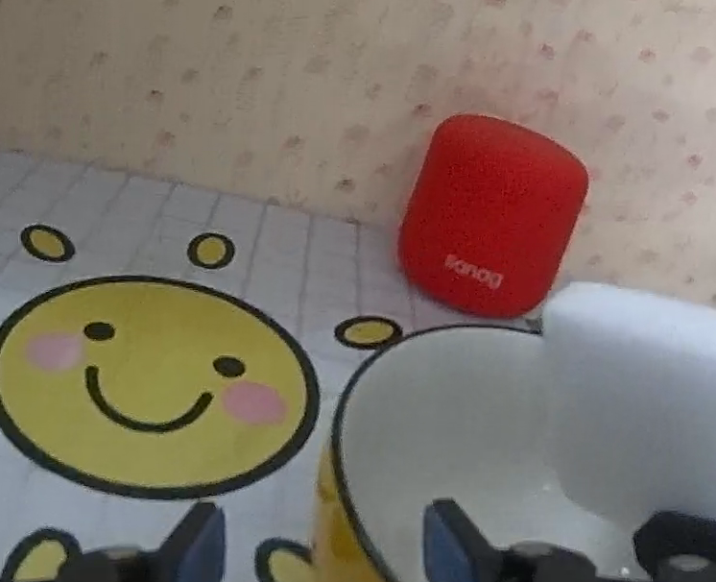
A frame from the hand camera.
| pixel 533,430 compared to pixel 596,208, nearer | pixel 533,430 |
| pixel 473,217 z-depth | 314mm |
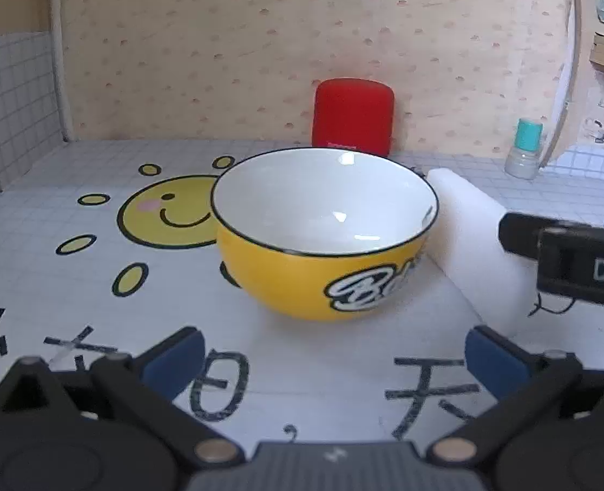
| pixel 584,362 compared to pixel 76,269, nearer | pixel 584,362 |
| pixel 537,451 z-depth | 51mm |
